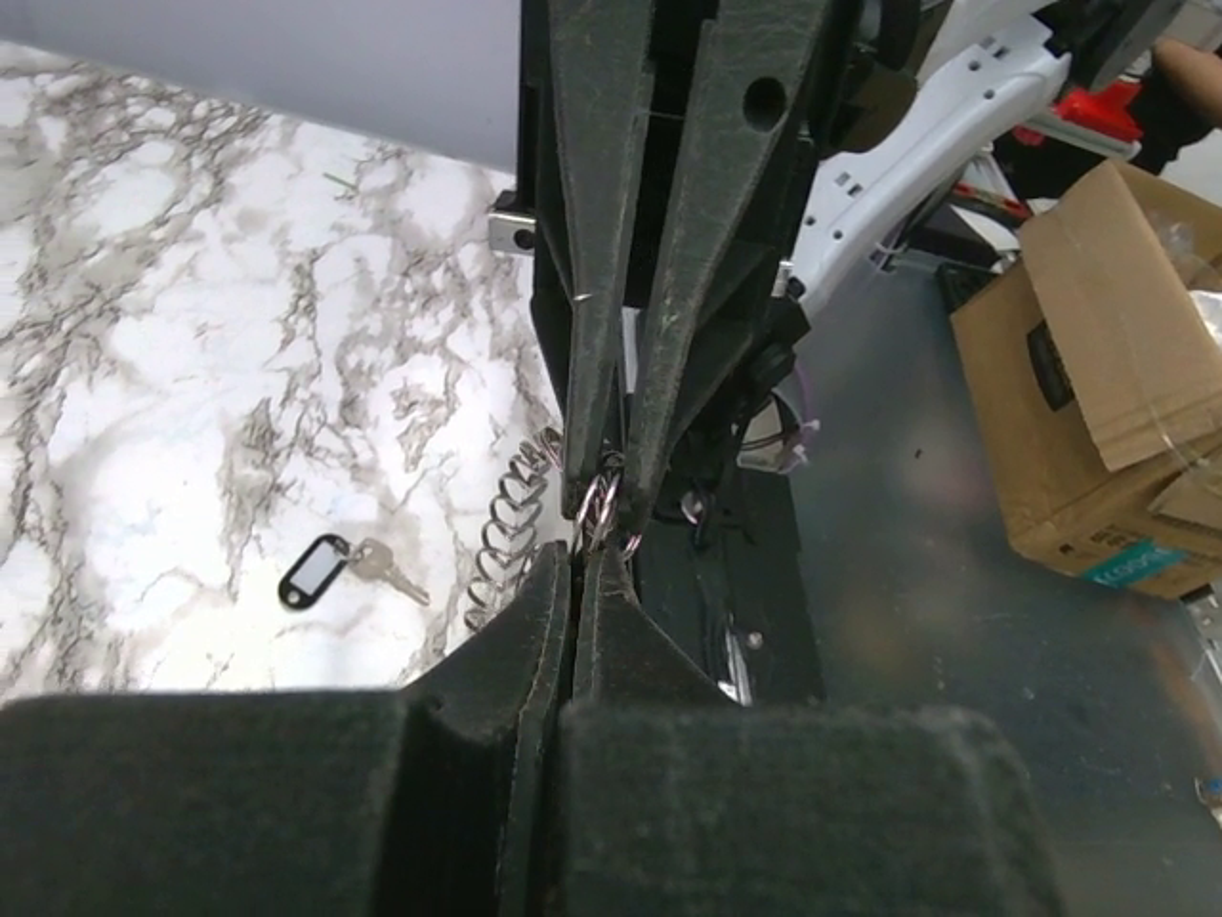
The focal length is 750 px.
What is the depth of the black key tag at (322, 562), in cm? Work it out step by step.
Actual size ≈ 4.9 cm
Edge pixels: (285, 606), (344, 538)
Apparent size = √((344 - 285)² + (606 - 538)²) = 90 px
Depth = focal length × actual size / apparent size = 750 × 4.9 / 90 = 40.8 cm
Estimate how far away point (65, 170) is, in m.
0.515
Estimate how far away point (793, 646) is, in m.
0.491
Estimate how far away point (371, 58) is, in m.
0.627
